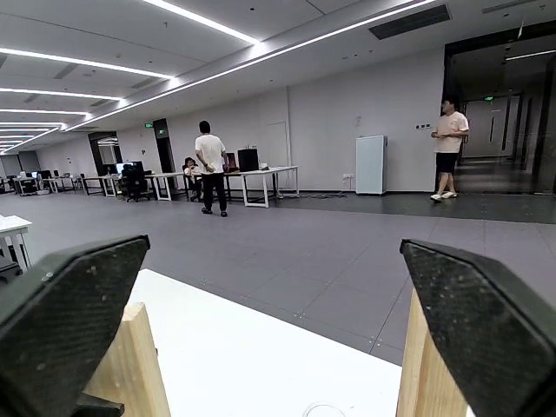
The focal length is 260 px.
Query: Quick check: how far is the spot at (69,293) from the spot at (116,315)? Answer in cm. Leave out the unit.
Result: 2.3
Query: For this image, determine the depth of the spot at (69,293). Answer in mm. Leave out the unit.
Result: 60
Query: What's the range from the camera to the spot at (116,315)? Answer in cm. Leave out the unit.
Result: 7.9
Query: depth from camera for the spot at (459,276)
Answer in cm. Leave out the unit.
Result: 6.8
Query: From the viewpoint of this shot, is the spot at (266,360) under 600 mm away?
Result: yep
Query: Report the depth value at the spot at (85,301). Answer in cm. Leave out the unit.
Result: 6.5
